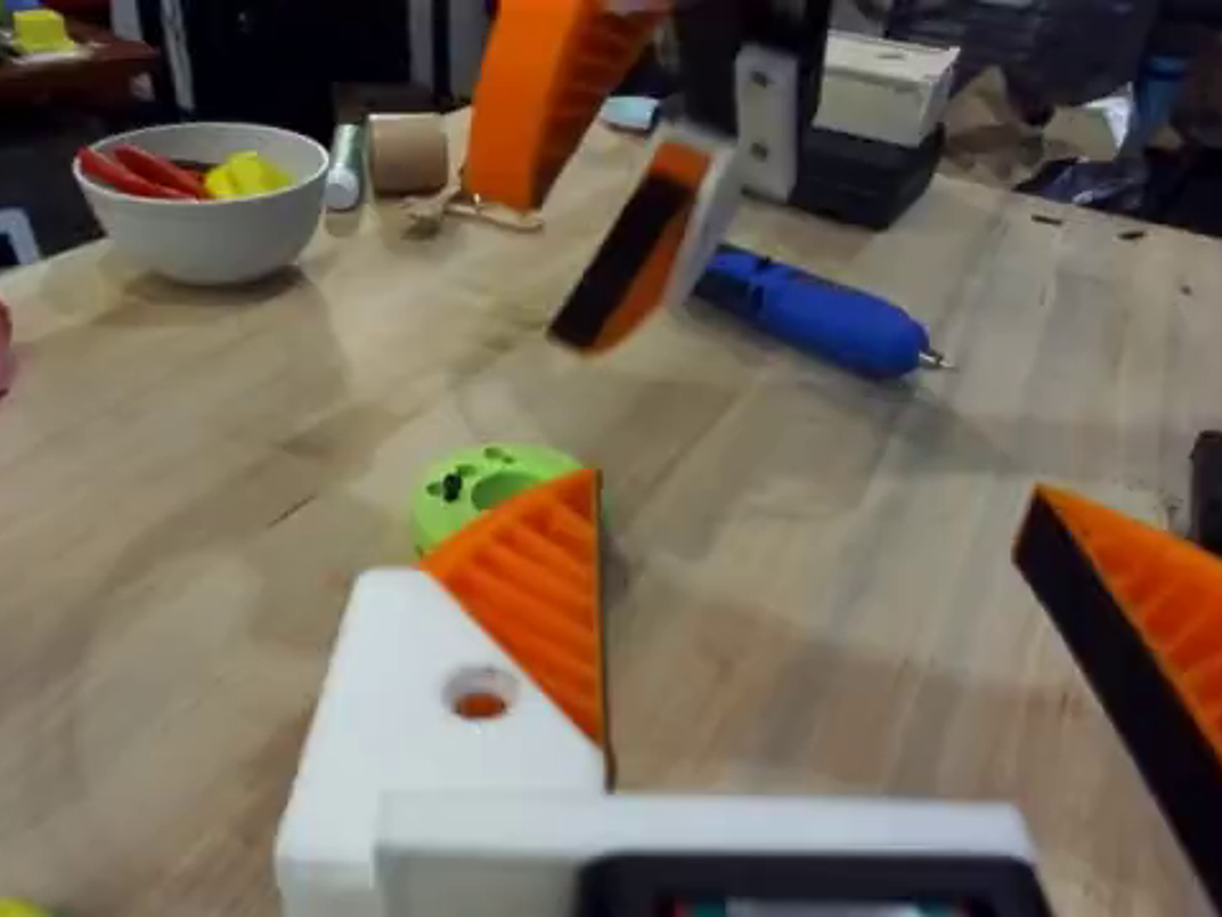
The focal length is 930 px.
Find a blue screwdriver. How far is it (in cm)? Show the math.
Pixel: (815, 314)
Opposite edges: (815, 351), (837, 286)
Size in pixels = sqrt((837 - 815)^2 + (351 - 286)^2) = 69 px
Physical size: about 4.2 cm
Depth = focal length * physical size / size in pixels = 930 * 4.2 / 69 = 56.6 cm
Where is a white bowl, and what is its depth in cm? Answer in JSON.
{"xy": [204, 240], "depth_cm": 55.4}
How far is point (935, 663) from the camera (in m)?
0.389
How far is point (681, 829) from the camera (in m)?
0.101
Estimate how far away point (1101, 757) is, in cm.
35.7
